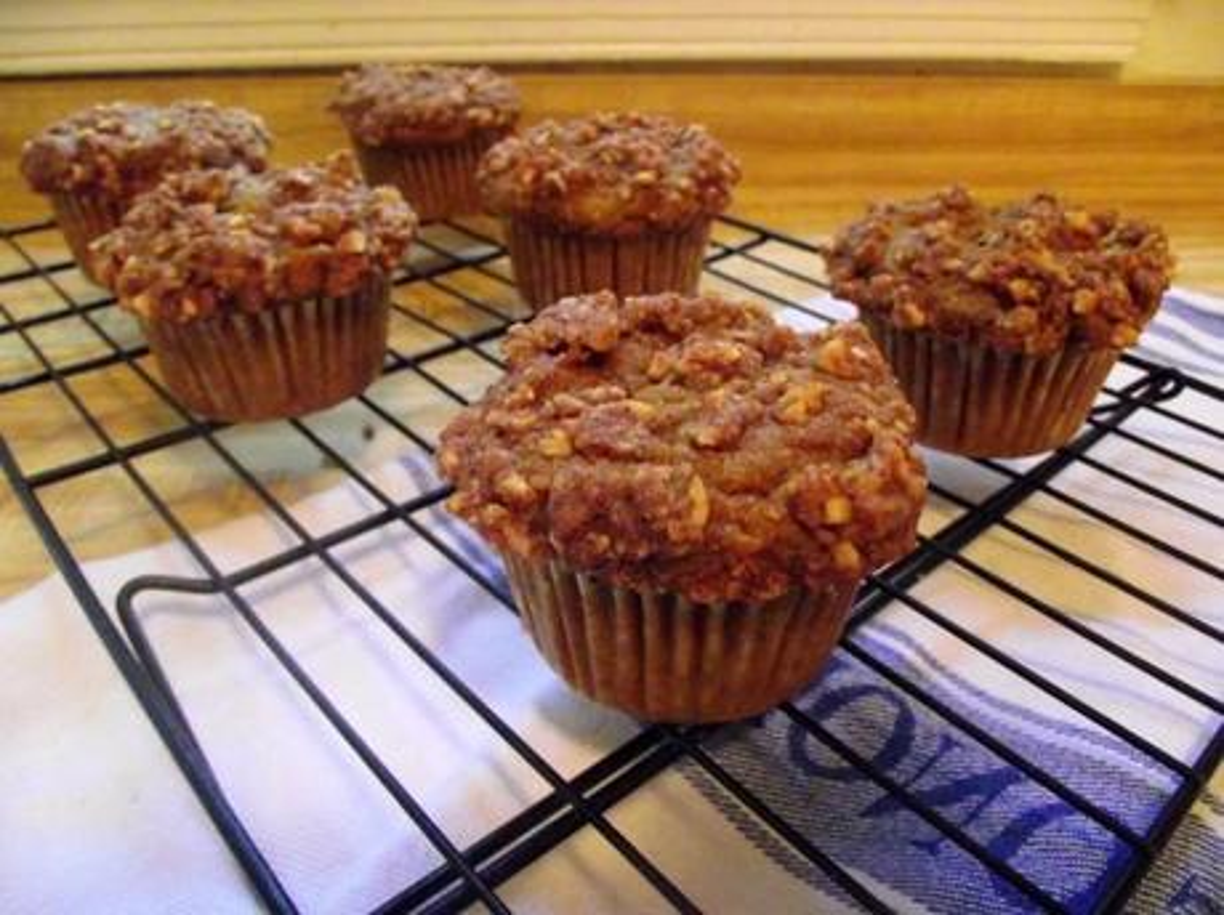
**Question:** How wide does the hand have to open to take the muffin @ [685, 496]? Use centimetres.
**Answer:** 8.1

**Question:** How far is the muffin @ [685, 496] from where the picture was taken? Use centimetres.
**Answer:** 26.5

